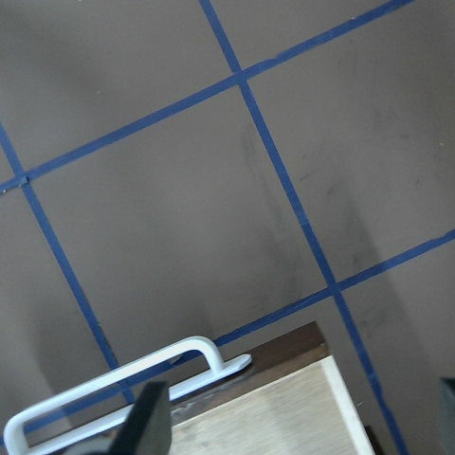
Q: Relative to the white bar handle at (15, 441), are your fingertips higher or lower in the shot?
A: higher
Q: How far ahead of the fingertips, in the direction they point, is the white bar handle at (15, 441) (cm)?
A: 15.1 cm
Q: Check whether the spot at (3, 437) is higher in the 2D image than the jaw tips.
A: no
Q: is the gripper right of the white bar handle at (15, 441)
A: yes
